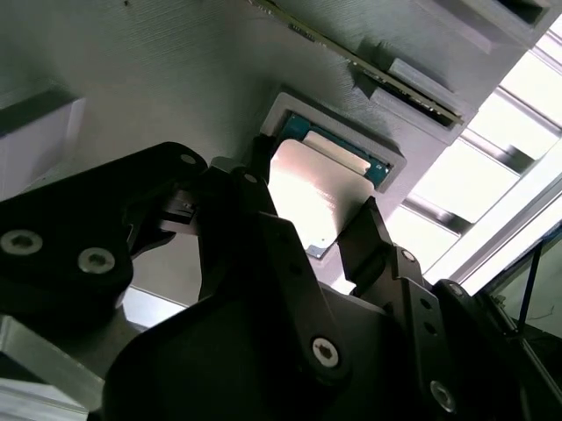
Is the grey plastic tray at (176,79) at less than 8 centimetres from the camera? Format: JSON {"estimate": false}
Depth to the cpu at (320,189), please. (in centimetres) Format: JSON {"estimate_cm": 14.9}
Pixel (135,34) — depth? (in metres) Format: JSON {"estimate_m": 0.126}
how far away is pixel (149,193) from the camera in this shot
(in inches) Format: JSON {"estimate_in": 3.7}
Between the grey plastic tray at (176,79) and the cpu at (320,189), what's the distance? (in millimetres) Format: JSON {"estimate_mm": 73}
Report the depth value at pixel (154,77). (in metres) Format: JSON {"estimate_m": 0.135}
